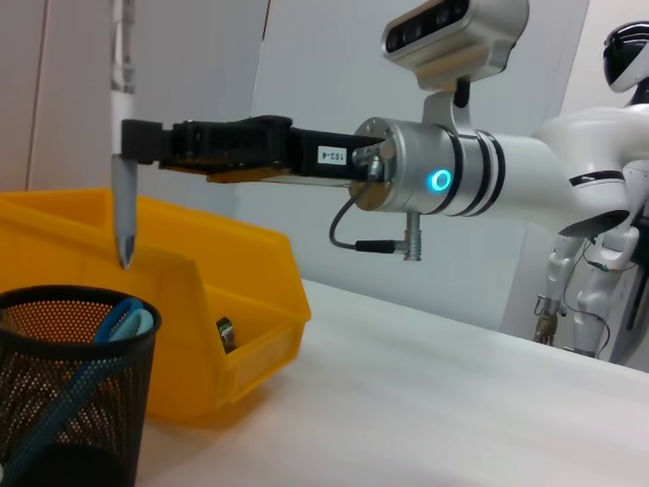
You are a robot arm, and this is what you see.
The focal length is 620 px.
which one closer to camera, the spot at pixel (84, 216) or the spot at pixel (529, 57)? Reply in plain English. Looks like the spot at pixel (84, 216).
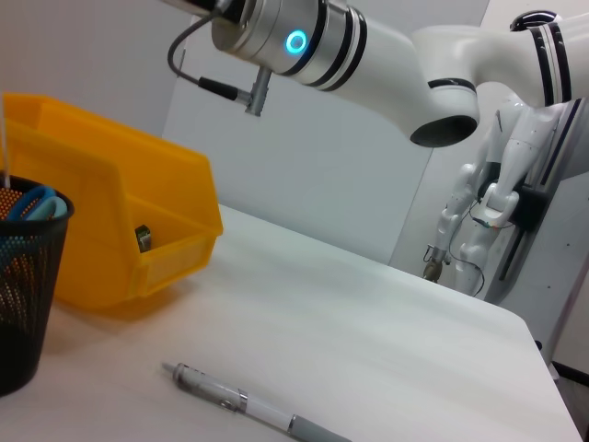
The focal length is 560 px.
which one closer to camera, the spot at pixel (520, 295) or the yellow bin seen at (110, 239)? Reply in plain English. Looks like the yellow bin seen at (110, 239).
